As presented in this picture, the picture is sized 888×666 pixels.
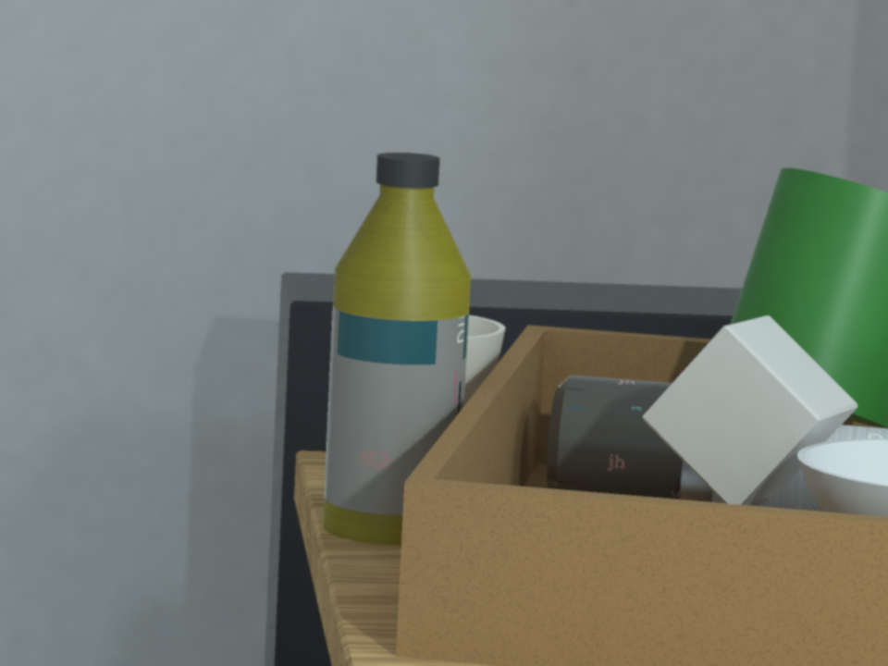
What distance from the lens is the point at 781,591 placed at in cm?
138.6

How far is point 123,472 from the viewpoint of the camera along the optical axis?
4.145 metres

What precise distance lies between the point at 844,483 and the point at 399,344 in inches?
9.80

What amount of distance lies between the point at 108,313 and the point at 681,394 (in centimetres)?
263.2

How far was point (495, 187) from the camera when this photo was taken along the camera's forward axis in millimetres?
4198

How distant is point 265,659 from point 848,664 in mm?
2287

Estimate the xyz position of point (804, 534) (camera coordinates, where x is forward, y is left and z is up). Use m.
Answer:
(1.380, -0.147, -0.082)

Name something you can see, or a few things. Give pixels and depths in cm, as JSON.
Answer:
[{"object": "bottle", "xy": [393, 351], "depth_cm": 159.2}]

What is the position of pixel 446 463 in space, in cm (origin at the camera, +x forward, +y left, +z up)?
(144.5, -0.1, -5.6)

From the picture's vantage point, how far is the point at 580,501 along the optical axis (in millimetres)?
1393

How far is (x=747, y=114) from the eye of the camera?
426.4 centimetres

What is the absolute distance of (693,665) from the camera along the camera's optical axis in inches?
54.99

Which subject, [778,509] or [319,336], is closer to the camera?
[778,509]

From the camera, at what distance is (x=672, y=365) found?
1.773 metres

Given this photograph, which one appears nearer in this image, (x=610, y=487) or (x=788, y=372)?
(x=788, y=372)

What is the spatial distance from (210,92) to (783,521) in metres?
2.762

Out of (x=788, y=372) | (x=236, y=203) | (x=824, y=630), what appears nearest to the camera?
(x=824, y=630)

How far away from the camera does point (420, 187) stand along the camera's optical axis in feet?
5.241
